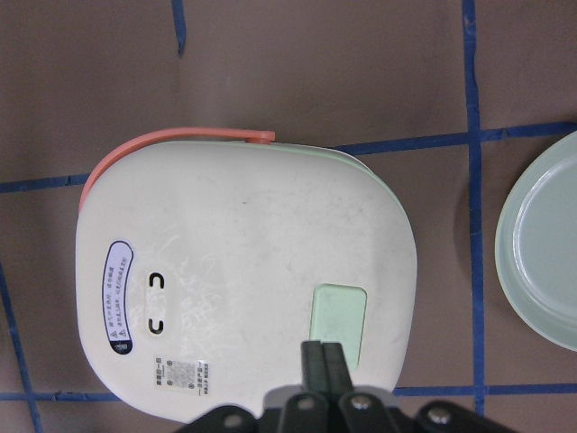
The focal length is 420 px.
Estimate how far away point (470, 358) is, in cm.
39.4
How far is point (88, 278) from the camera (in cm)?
22.2
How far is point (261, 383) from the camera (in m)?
0.22
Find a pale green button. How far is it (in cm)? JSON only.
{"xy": [339, 306], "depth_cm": 20.6}
